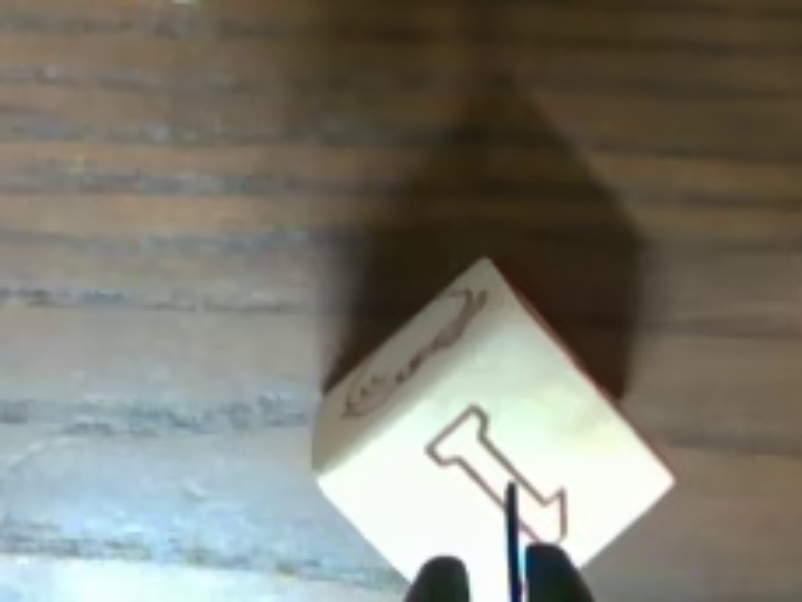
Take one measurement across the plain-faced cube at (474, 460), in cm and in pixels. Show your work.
Real size ≈ 3.1 cm
Opposite edges: (375, 548), (580, 369)
Size in the image = √((580 − 375)² + (548 − 369)²) = 272 px
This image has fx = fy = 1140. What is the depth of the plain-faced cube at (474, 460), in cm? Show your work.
Depth = focal length × real size / size in the image = 1140 × 3.1 / 272 = 13.0 cm
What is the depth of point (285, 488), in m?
0.156
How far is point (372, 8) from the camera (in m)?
0.148
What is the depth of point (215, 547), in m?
0.156
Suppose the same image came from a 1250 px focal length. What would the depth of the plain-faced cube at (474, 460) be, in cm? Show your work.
Depth = focal length × real size / size in the image = 1250 × 3.1 / 272 = 14.2 cm
